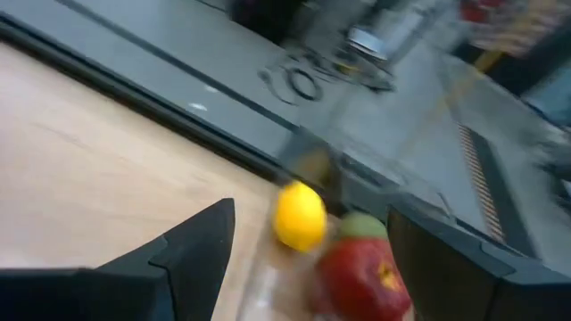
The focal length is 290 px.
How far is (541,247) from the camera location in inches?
87.94

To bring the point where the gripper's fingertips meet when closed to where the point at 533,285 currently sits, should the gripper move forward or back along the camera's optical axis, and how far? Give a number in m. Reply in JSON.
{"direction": "back", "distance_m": 0.057}

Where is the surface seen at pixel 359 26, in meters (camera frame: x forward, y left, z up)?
(2.878, -0.711, 1.344)

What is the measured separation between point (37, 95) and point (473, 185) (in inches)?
106.87

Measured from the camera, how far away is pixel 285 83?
2.012 metres

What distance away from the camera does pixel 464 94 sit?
12.060 feet

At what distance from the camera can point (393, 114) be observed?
8.097ft

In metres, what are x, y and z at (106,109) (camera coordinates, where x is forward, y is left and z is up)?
(0.290, 0.183, 0.052)

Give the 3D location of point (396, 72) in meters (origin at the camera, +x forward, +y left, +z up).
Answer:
(2.891, -1.079, 0.885)

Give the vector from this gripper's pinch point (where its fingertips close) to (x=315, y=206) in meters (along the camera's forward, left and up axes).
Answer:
(0.164, -0.015, -0.024)

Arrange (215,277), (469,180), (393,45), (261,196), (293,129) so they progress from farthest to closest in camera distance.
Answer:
1. (393,45)
2. (469,180)
3. (293,129)
4. (261,196)
5. (215,277)

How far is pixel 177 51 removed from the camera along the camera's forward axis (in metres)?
1.693

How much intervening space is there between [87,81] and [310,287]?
0.984 ft

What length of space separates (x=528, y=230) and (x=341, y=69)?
2.020 m

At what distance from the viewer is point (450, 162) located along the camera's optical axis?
2407 mm

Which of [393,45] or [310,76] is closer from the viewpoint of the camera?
[310,76]

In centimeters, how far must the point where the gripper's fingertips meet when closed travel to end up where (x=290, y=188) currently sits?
18.1

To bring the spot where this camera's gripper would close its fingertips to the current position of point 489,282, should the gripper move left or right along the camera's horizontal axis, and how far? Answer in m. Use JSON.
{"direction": "right", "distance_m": 0.032}

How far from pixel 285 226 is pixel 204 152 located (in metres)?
0.122

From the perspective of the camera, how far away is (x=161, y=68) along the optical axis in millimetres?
1559

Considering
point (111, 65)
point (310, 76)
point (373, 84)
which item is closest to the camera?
point (111, 65)

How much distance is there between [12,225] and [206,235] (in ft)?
0.710

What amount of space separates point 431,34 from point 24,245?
15.608ft

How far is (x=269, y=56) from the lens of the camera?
6.948ft

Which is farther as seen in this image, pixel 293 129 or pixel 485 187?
pixel 485 187

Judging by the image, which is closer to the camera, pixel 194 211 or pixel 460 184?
pixel 194 211

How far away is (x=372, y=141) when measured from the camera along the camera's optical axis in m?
2.073
